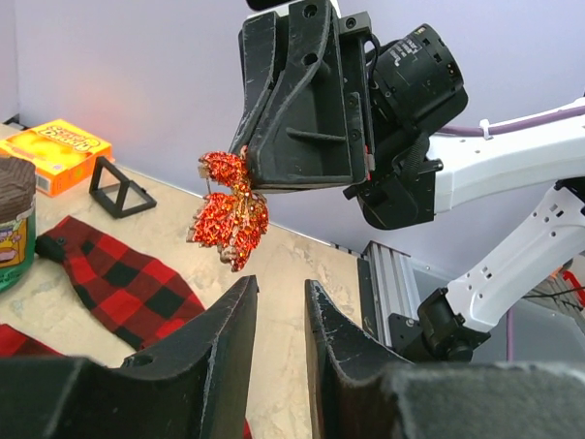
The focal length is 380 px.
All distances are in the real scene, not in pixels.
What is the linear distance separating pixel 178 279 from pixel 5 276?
0.196 meters

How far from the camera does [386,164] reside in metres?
0.308

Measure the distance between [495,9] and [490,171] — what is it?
15.21 inches

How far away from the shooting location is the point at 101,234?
0.534 m

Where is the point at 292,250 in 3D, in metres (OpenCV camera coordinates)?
(0.001, 0.058, 0.702)

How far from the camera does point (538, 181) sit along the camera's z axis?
341mm

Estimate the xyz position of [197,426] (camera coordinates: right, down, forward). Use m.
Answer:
(-0.016, 0.035, 0.064)

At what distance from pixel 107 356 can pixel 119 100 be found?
460 mm

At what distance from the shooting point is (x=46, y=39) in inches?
25.19

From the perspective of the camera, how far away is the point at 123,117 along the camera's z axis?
27.61 inches

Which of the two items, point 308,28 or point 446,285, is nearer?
point 308,28

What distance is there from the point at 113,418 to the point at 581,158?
0.403 metres

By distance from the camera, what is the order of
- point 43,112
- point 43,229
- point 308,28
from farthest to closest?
point 43,112 → point 43,229 → point 308,28

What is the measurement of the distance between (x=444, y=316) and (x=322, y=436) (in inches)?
18.70

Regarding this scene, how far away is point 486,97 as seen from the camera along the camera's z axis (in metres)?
0.637

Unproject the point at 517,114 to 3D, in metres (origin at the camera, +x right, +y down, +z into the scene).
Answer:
(0.393, -0.183, 0.646)

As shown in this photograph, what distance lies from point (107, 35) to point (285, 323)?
54.7 cm

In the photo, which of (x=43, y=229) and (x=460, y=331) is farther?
(x=43, y=229)

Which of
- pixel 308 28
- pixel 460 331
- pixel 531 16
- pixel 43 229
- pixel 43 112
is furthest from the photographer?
pixel 43 112

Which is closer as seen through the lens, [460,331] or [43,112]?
[460,331]

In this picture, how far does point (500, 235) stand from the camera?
2.547 ft

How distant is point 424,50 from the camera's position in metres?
0.262

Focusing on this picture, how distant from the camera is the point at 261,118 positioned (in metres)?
0.160
